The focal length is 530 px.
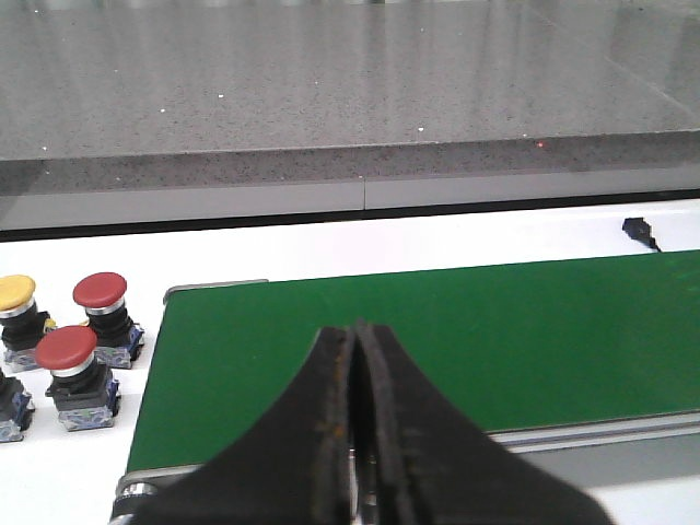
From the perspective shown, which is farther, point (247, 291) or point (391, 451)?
point (247, 291)

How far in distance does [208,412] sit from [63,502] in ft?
0.395

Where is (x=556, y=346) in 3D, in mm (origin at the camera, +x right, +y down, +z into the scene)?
(139, 73, 366)

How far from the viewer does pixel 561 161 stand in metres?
0.597

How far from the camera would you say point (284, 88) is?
0.697 meters

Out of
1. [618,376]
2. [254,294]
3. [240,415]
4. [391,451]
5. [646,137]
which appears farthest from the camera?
[646,137]

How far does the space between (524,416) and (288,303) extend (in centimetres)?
18.1

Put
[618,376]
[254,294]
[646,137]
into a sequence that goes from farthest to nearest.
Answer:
[646,137] → [254,294] → [618,376]

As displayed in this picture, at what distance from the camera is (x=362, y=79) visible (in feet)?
2.373

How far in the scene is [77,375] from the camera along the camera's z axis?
1.190ft

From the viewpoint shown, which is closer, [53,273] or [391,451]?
[391,451]

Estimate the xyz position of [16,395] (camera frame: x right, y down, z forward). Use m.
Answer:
(-0.235, 0.111, 0.380)

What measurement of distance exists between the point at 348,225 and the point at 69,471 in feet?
1.153

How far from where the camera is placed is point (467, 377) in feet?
1.130

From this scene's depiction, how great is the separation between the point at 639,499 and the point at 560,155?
35.7 cm

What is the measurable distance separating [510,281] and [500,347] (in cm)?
7.2

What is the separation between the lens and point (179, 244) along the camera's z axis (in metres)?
0.581

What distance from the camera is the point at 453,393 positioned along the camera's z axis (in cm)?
33.5

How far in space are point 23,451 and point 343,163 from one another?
374 mm

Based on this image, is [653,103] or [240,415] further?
[653,103]

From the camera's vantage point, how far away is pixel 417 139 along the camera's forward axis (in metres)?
0.570

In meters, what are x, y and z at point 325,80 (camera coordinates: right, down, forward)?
(-0.034, -0.211, 0.720)

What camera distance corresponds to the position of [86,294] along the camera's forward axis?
0.402m
